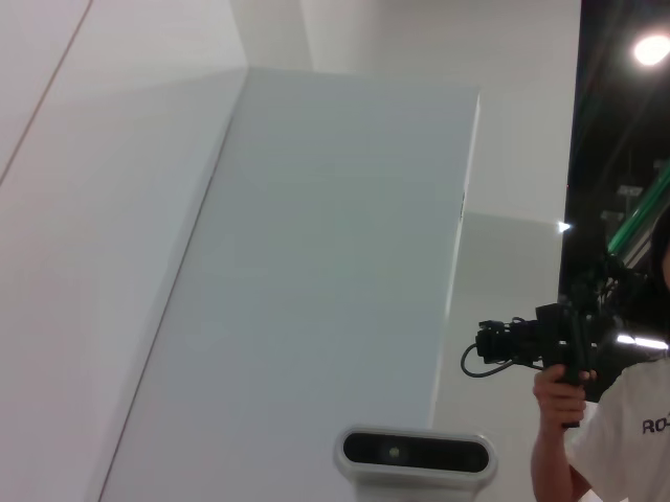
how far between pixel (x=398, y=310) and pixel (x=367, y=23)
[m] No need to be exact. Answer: 1.8
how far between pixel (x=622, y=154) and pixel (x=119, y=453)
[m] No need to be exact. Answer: 4.9
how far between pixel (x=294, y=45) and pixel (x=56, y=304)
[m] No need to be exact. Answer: 1.0
